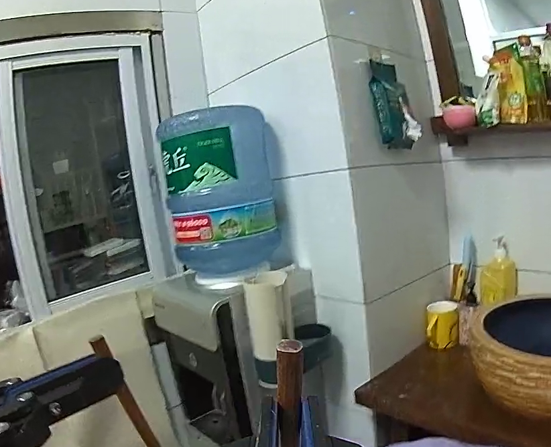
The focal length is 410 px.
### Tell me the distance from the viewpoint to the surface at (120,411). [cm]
roughly 100 cm

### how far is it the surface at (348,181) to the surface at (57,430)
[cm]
roughly 96 cm

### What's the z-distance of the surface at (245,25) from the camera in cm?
roughly 102 cm

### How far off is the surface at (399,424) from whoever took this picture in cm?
roughly 79 cm

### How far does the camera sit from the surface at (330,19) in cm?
roughly 83 cm

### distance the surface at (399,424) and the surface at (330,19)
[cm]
roughly 90 cm

